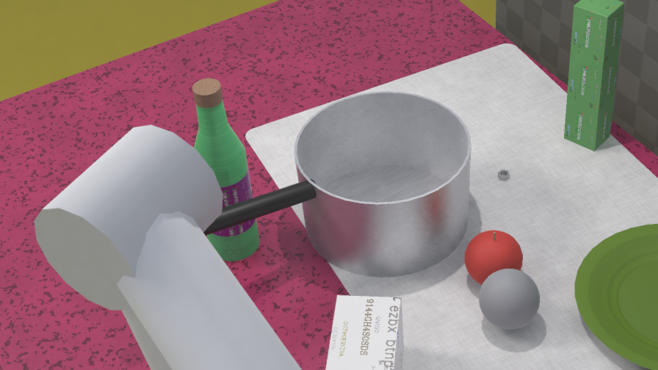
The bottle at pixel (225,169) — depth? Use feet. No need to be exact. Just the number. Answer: 4
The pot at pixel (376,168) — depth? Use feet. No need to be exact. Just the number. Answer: 5
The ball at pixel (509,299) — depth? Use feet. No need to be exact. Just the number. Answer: 4
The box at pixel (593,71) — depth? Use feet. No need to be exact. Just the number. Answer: 5
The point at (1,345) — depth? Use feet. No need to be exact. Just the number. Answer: 4
